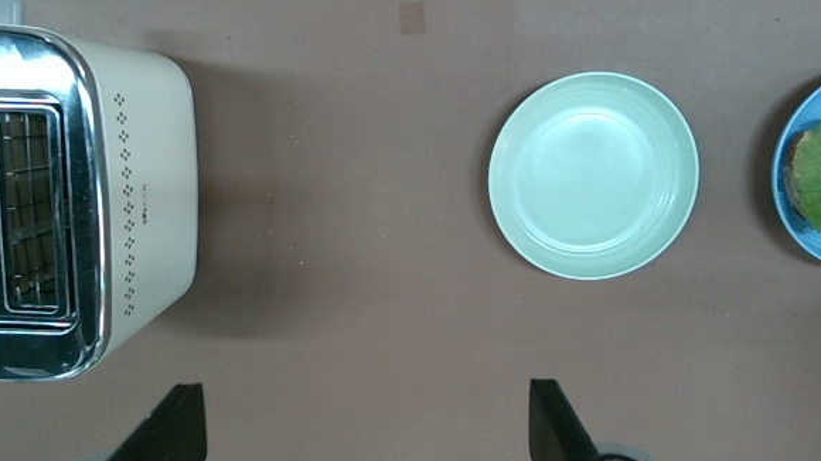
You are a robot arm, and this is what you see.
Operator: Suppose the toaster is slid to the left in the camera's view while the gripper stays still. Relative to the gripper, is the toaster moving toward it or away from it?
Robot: away from it
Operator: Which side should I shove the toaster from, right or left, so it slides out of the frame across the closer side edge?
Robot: right
